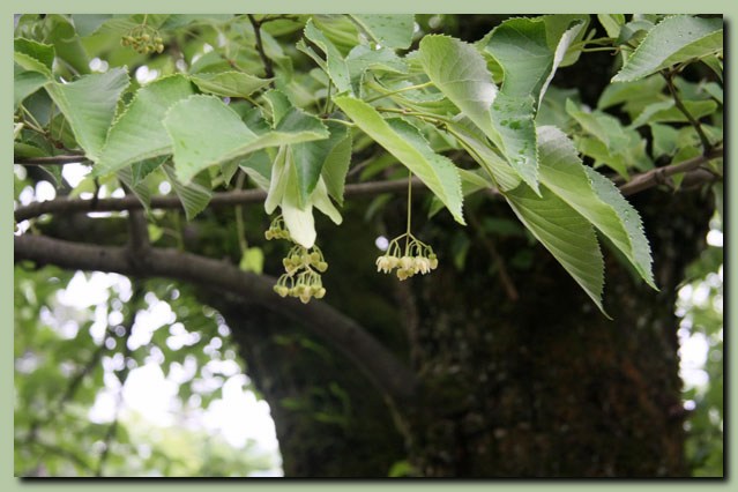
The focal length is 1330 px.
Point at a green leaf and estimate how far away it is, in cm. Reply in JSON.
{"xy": [593, 199], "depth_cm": 78.3}
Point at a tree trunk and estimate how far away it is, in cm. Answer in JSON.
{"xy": [489, 362], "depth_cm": 152.8}
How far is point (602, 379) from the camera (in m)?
1.49
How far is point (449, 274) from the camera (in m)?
1.59
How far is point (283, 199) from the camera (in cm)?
79.1
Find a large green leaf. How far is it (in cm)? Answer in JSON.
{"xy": [228, 133], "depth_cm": 70.3}
